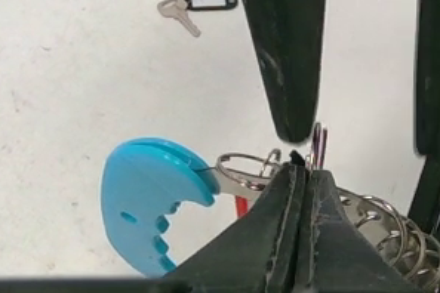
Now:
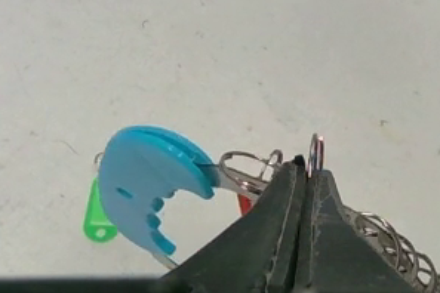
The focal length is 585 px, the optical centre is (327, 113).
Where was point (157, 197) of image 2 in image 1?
moved
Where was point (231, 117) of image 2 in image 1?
[30, 253]
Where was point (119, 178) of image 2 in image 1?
moved
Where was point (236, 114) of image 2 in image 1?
[37, 248]
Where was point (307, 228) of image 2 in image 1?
on the gripper
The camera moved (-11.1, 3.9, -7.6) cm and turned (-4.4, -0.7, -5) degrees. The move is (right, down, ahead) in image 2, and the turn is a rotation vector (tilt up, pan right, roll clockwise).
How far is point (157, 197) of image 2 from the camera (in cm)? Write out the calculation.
In image 1: it moved, so can't triangulate
Depth by eye ≈ 17.8 cm
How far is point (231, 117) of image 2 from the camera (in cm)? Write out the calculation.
In image 1: (30, 253)
Lens distortion: small
Without the rotation = (30, 253) rotated by (4.4, 0.7, 5) degrees = (34, 180)
Disparity in x = 34 - 231 = -197 px
Pixels from centre = 34 - 327 = -293 px
Depth = (focal length × move right - pixels from centre × move ahead) / disparity = (585 × (-11.1) - (-293) × (-7.6)) / (-197) = (-6493.5 - 2226.8) / (-197) = -8720.3 / (-197) = 44.3 cm
